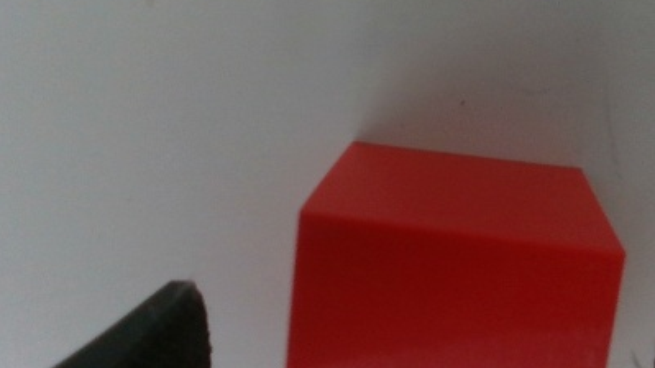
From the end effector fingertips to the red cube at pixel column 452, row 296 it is 0.5 inches.
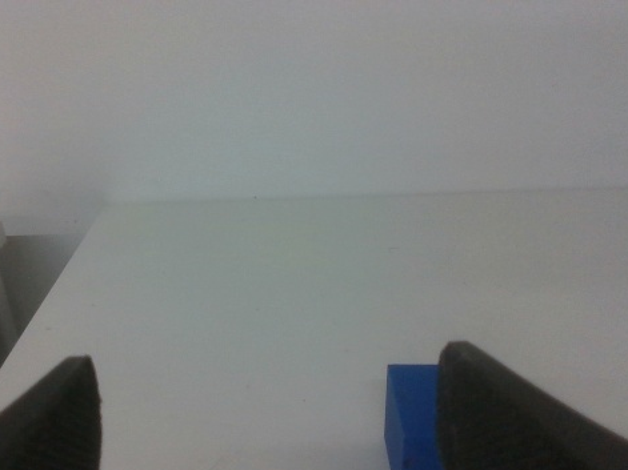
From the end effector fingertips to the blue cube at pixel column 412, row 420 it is 6.9 inches.
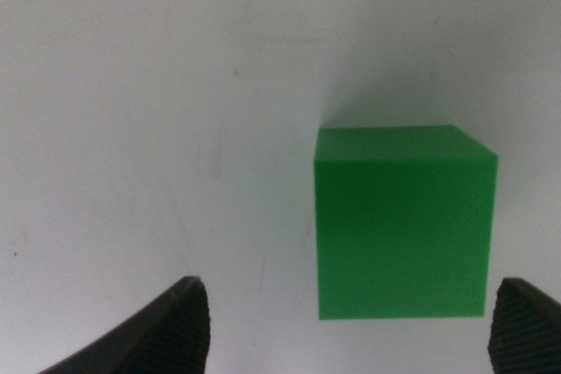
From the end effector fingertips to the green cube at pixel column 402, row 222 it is 1.2 inches.
